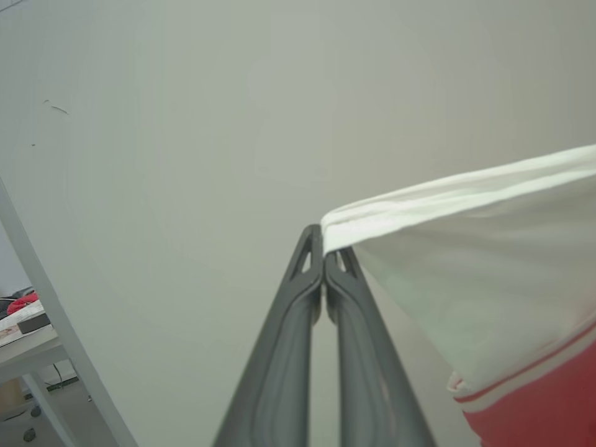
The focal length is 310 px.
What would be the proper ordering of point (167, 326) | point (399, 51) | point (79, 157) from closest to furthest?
point (79, 157), point (399, 51), point (167, 326)

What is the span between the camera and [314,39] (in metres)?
0.351

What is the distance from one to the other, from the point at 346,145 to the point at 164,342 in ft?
1.170

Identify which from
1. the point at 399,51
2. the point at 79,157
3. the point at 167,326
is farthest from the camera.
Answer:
the point at 167,326

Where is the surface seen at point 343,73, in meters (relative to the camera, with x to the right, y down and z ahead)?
(0.055, -0.183, 0.359)

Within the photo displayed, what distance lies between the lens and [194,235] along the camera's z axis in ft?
1.276

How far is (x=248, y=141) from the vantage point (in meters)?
0.366

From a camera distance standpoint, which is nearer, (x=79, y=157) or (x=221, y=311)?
(x=79, y=157)

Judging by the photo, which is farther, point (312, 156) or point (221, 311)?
point (221, 311)

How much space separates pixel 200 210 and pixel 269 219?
3.45 inches

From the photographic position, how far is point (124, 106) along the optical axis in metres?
0.340

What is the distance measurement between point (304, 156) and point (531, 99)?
1.042 feet

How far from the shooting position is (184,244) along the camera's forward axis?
0.390 m

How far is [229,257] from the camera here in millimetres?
407

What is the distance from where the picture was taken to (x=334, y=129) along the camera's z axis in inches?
14.70

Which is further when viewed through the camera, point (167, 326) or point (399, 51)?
point (167, 326)

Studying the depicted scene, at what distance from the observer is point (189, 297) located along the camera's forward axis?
0.408m

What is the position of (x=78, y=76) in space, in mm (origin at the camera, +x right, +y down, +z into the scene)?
(-244, -163, 331)

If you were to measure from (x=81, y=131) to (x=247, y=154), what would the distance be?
0.581ft

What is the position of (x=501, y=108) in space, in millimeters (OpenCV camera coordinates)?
(272, -154, 384)

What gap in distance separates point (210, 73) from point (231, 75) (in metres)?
0.023

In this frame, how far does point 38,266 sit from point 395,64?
18.59 inches

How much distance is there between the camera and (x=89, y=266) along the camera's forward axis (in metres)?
0.370
